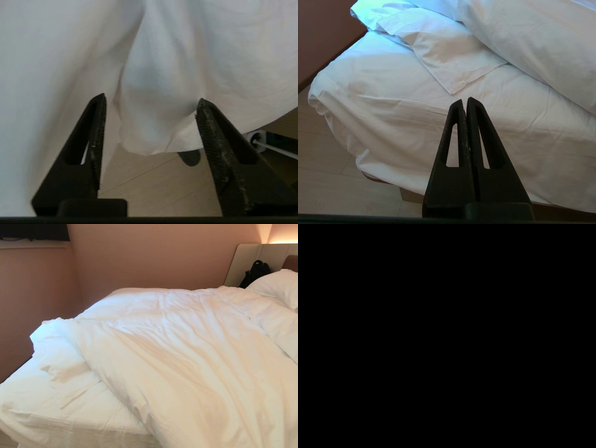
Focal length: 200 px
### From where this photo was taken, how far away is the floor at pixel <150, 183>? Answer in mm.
888 millimeters from the camera.

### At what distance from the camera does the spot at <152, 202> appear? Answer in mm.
The depth is 911 millimeters.

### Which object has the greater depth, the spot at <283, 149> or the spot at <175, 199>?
The spot at <175, 199> is deeper.

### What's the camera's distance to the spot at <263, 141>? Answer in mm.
855 millimeters or so.

